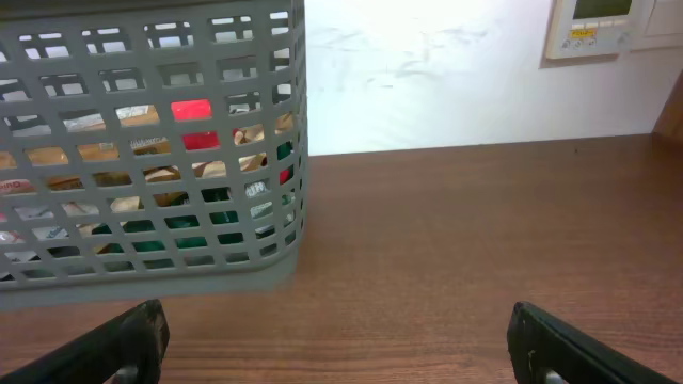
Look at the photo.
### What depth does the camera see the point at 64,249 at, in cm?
30.4 cm

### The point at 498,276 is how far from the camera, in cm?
33.8 cm

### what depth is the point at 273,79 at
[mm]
234 mm

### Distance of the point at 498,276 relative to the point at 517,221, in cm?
10.8 cm

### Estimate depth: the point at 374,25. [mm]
526 mm

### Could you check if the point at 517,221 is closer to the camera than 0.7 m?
yep

